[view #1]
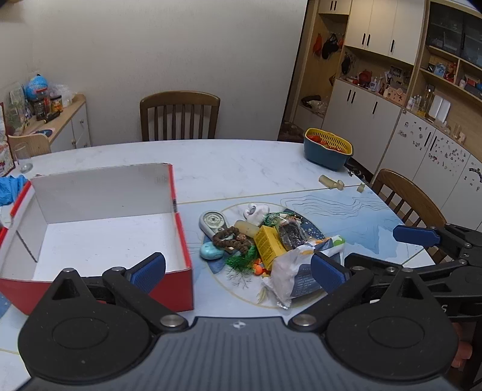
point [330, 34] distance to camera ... 2332 millimeters
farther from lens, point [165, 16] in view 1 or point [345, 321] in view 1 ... point [165, 16] in view 1
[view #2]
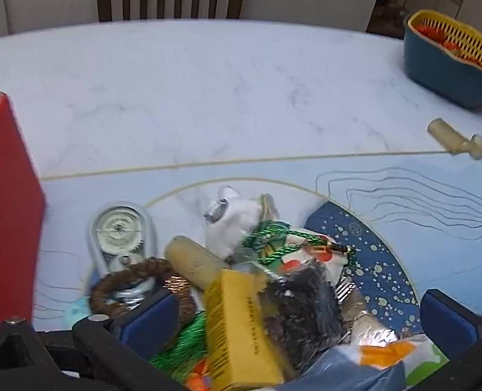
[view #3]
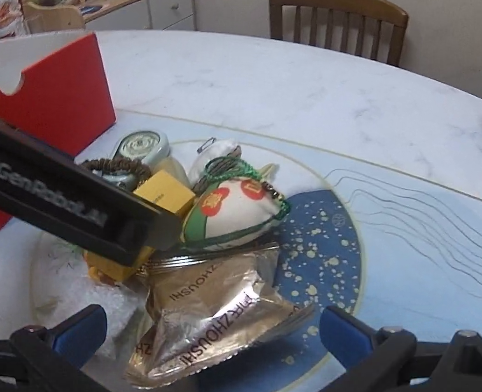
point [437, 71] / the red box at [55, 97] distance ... 1184 millimeters
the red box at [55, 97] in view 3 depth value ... 274 millimeters
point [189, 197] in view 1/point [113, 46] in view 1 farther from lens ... point [113, 46] in view 1
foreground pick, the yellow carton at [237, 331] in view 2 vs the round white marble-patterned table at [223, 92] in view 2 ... the yellow carton
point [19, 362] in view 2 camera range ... 81 millimeters
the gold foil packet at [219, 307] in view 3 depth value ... 142 millimeters
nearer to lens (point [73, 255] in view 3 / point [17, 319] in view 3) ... point [17, 319] in view 3
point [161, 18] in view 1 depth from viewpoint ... 828 millimeters
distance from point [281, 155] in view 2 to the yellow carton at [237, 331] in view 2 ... 194 millimeters
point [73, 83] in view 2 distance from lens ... 398 millimeters
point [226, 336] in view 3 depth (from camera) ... 134 millimeters
